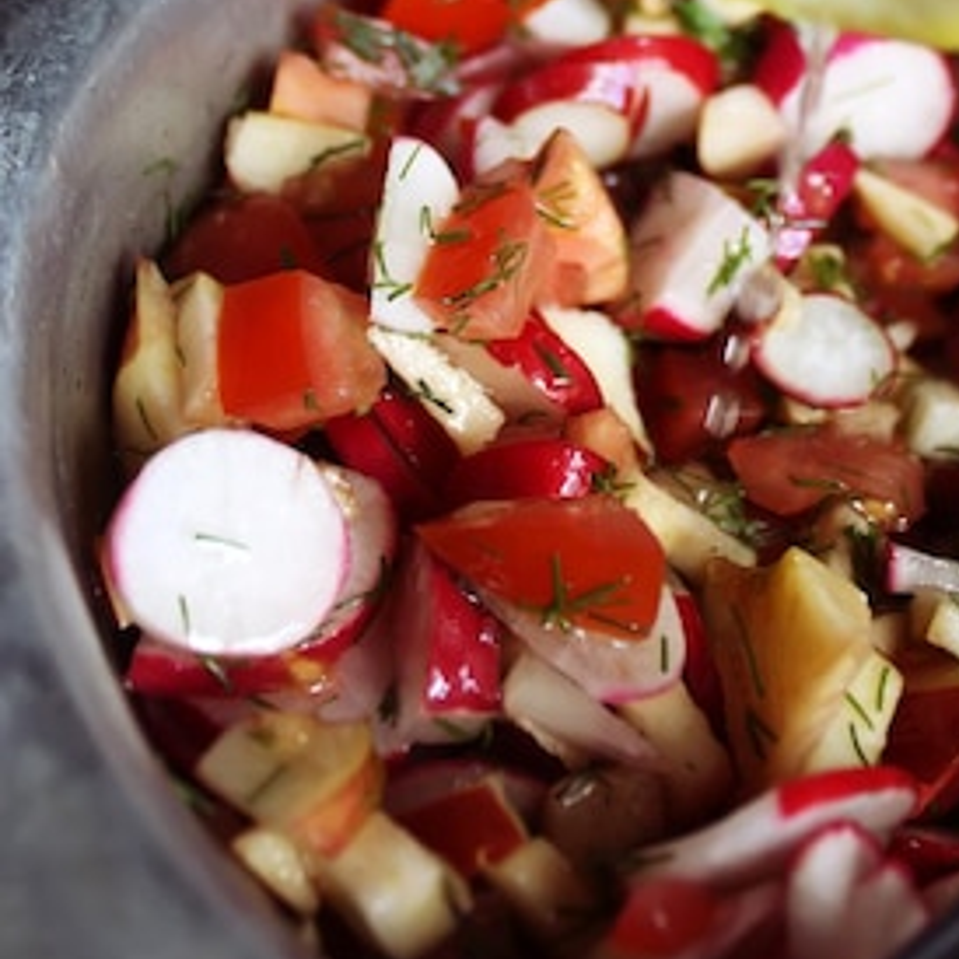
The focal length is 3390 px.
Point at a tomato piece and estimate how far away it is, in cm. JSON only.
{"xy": [558, 558], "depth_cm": 28.0}
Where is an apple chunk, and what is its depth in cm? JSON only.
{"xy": [799, 670], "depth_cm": 27.9}
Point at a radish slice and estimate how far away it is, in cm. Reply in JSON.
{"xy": [785, 824], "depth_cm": 26.7}
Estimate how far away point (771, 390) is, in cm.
31.9
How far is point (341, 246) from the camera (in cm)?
31.2
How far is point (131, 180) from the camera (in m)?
0.308
